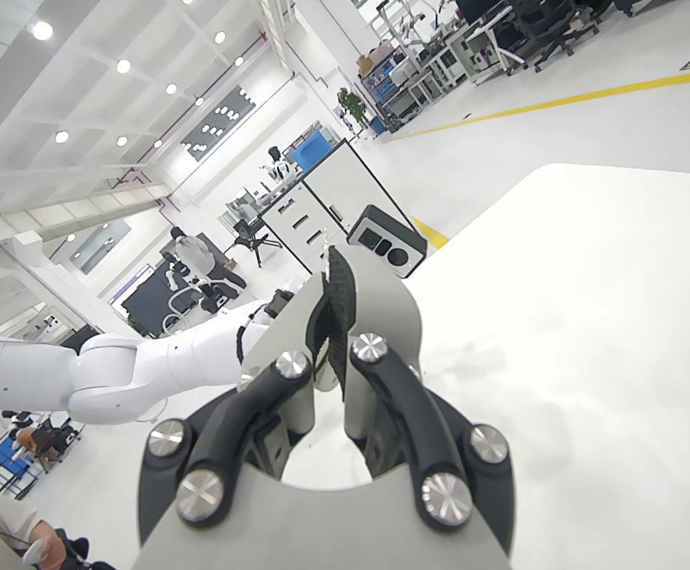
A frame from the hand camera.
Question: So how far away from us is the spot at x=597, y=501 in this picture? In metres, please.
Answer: 0.209 metres.

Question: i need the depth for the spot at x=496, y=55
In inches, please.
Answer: It's 160.2 inches away.

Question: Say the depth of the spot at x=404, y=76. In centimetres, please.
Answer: Somewhere near 537.3 centimetres.

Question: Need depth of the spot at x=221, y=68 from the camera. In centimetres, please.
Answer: The depth is 562.5 centimetres.

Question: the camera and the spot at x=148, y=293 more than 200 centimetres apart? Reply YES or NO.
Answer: YES

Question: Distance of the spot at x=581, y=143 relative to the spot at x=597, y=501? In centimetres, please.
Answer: Roughly 233.5 centimetres in a straight line.

